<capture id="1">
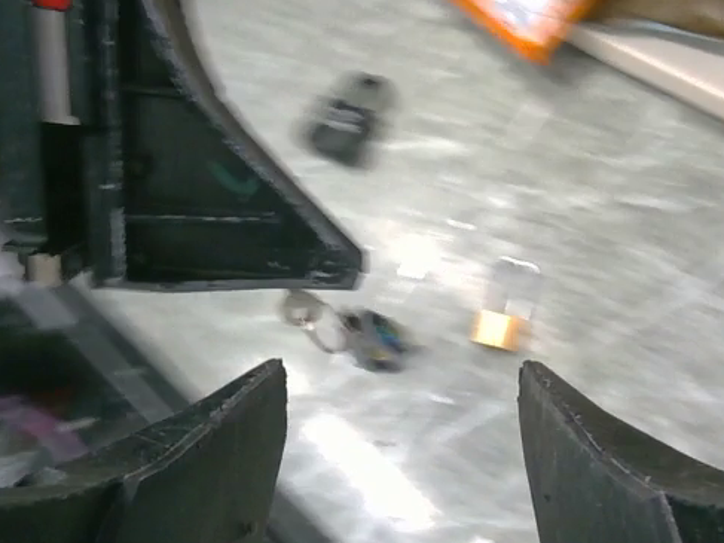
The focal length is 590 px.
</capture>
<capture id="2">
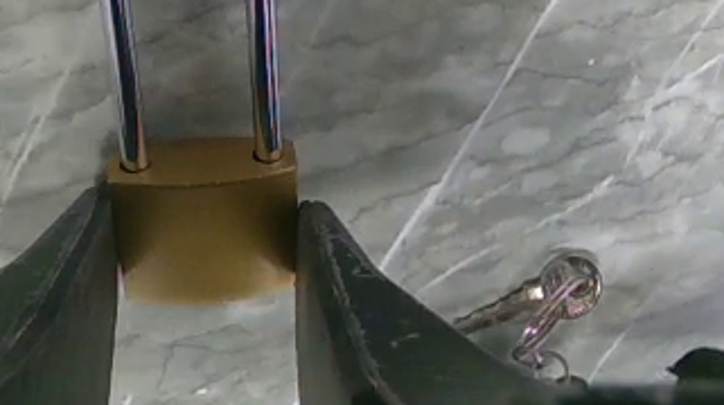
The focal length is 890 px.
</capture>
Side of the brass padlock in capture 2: left.
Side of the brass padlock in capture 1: right.
